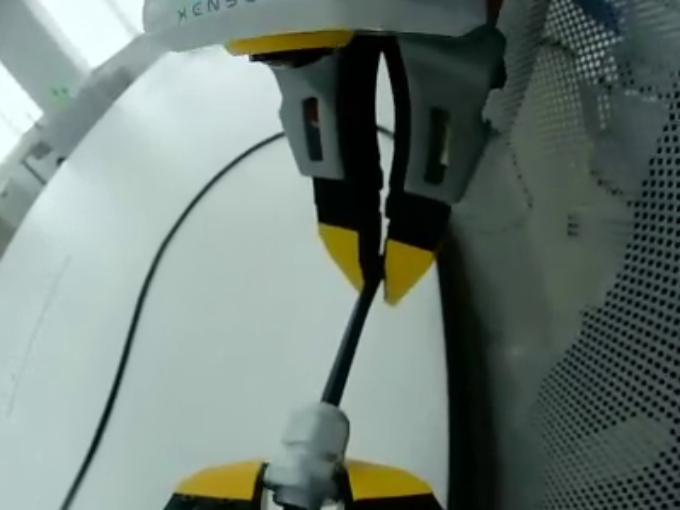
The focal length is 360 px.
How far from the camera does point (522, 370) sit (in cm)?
19.4

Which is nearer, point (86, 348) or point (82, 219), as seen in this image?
point (86, 348)

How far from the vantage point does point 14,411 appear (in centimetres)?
32.0

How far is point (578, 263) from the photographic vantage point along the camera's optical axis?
0.215 m

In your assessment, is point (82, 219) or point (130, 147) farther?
point (130, 147)

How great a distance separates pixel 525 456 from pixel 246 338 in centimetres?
21.9

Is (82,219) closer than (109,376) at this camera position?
No

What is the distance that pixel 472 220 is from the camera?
273 mm

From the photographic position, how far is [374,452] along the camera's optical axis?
191mm

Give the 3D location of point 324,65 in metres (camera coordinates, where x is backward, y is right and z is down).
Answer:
(-0.115, -0.004, -0.067)

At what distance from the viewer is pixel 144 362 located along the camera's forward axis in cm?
29.3

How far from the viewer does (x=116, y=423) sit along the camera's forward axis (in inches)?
10.18

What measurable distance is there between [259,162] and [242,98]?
26.3 centimetres

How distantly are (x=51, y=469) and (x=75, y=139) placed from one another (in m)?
1.519

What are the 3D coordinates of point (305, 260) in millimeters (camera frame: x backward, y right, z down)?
(-305, -29, 4)

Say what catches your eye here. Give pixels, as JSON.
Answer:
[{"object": "white cable gland", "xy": [309, 451]}, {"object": "white mesh panel", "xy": [670, 399]}]

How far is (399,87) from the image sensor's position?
0.114 m

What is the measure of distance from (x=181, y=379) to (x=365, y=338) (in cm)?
15.9
